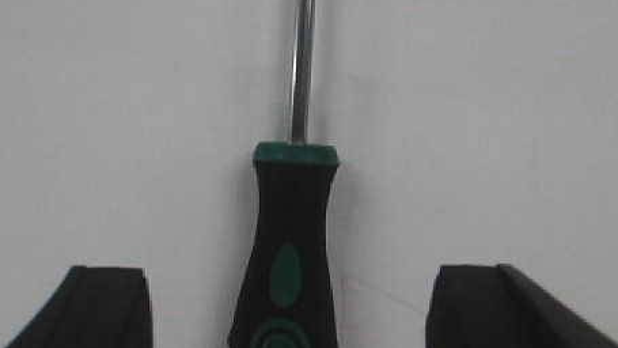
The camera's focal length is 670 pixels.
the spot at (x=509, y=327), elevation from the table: 0.126 metres
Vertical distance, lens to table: 0.225 metres
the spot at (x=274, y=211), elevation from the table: 0.024 metres
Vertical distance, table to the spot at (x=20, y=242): 0.000 metres
